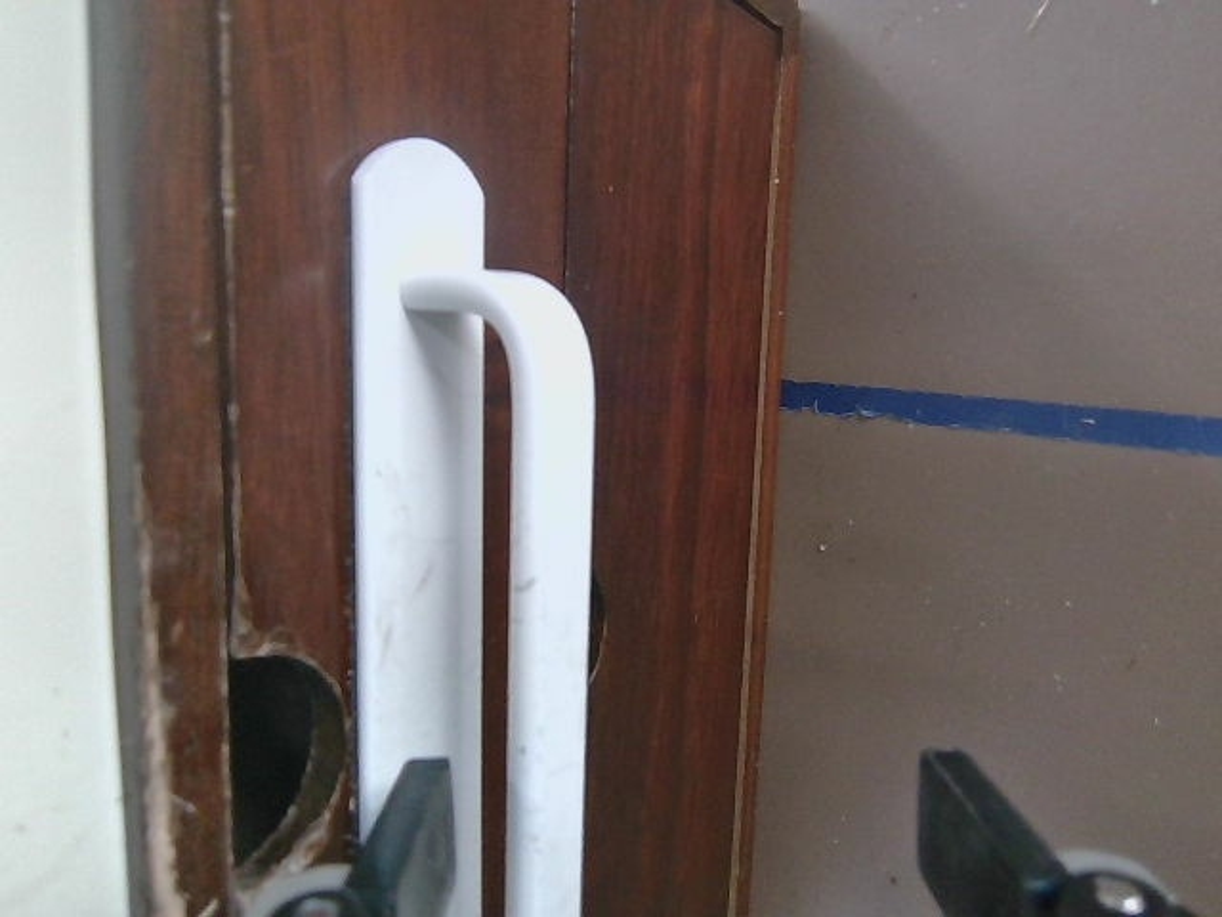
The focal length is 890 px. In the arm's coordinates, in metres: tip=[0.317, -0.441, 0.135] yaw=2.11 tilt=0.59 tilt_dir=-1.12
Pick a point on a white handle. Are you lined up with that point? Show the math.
White handle: at (422, 285)
Where the gripper would land: (905, 623)
Error right in the image: about -0.028 m
Error up in the image: about 0.088 m
Image right, in the arm's axes = (cos(yaw), sin(yaw)) = (cos(2.11), sin(2.11)) = (-0.513, 0.858)
Image up, in the arm's axes = (-sin(yaw), cos(yaw)) = (-0.858, -0.513)
Move = error right * image right + error up * image up = -0.028 * (-0.513, 0.858) + 0.088 * (-0.858, -0.513) = (-0.061, -0.069) m
Target = tip + move = (0.317, -0.441) + (-0.061, -0.069) = (0.256, -0.510) m
Length of the move = sqrt((-0.061)^2 + (-0.069)^2) = 0.092 m
Lined up (within 0.02 m)? 0.092 >= 0.02, so no
